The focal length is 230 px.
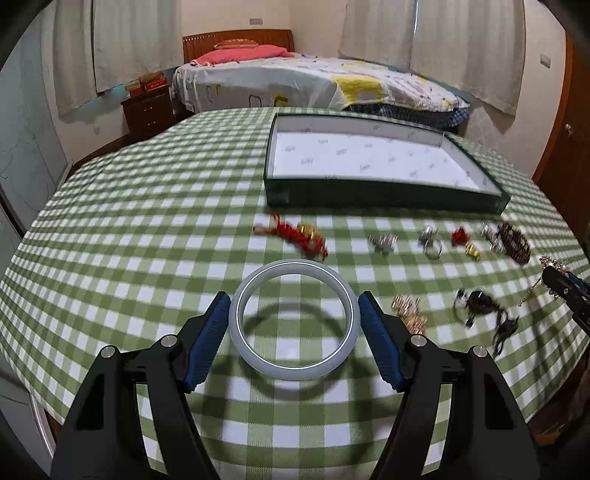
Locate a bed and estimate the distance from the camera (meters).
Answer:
(313, 81), 0.547 meters

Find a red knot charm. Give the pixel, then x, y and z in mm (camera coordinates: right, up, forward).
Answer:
(300, 235), at (4, 2, 184)

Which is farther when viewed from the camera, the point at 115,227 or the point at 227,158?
the point at 227,158

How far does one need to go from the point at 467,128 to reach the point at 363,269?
1.88 metres

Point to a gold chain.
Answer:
[406,311]

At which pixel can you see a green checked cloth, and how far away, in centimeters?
[129, 229], 19.8 centimeters

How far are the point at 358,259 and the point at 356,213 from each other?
0.06 m

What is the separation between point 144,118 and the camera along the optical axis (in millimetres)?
1482

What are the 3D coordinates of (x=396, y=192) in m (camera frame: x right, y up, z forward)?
(0.100, 0.046, 0.207)

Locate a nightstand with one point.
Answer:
[146, 110]

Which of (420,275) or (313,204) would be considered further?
(313,204)

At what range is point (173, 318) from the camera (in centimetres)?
13.9

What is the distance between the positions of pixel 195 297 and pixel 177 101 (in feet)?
8.00

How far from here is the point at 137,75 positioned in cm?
130.8

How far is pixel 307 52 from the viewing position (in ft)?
6.68

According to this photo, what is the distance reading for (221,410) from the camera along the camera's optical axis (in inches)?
3.92

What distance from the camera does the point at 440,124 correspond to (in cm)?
103.0

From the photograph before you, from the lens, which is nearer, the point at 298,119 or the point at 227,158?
the point at 227,158

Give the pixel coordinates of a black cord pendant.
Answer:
(479, 305)

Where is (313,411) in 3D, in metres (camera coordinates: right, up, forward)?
(0.011, -0.099, 0.103)

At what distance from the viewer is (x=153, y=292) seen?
15.2 cm

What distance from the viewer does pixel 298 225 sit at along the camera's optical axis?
19.1 cm

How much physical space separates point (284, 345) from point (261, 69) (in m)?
0.92
